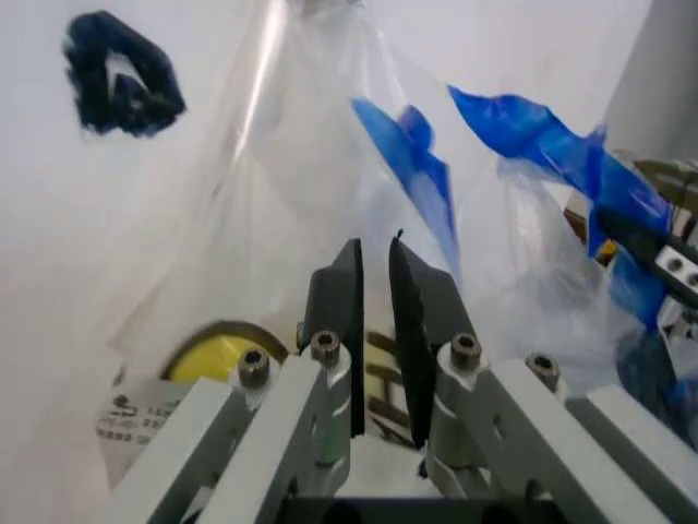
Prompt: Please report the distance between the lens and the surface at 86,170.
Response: 21.5 centimeters.

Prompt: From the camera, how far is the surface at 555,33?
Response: 40.9 centimeters.

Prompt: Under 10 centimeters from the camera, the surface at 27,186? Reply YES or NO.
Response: NO.

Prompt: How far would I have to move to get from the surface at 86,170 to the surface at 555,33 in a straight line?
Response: 47.3 centimeters.

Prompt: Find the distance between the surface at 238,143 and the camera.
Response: 25.9 centimeters.

